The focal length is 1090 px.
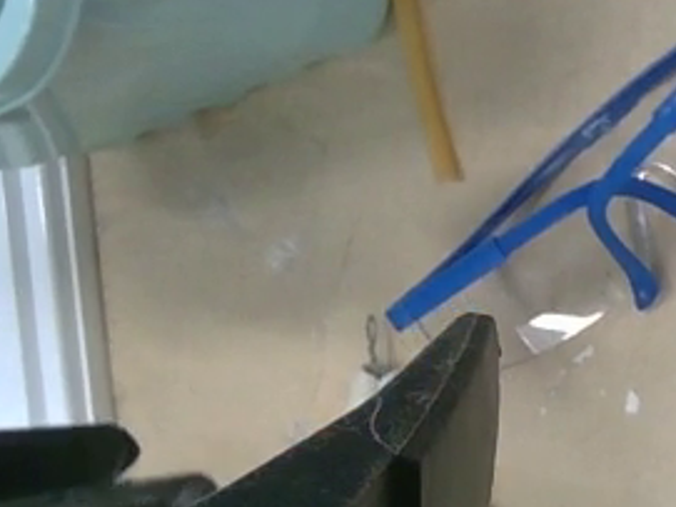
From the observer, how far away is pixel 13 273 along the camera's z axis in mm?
521

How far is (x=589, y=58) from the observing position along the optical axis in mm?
326

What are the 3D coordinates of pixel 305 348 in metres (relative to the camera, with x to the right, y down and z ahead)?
(-0.010, 0.035, 0.425)

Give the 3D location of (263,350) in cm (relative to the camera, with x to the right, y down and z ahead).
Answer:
(-2.6, 3.7, 44.1)

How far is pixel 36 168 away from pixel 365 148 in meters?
0.171

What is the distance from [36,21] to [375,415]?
18.1 centimetres

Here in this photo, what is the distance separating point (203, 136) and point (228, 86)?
0.056m

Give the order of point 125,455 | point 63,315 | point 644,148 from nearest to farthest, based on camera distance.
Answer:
point 644,148 → point 125,455 → point 63,315

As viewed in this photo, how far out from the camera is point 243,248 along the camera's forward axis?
0.444m

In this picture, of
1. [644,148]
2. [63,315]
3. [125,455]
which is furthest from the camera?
[63,315]

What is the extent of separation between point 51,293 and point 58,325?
0.014 metres

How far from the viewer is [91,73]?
0.316m

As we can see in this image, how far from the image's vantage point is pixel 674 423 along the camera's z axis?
31.7 centimetres

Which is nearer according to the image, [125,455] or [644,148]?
[644,148]

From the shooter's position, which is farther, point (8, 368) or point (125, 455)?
point (8, 368)

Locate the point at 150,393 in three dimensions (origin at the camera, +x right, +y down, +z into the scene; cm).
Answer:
(-7.4, 5.8, 49.3)

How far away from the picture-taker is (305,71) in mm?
412

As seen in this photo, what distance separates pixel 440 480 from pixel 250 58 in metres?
0.274

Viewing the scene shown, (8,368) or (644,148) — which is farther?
(8,368)

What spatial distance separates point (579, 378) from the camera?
34.0 cm

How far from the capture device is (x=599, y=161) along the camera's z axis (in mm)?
326

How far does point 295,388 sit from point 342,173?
3.38 inches

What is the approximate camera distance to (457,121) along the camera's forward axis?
0.365 metres
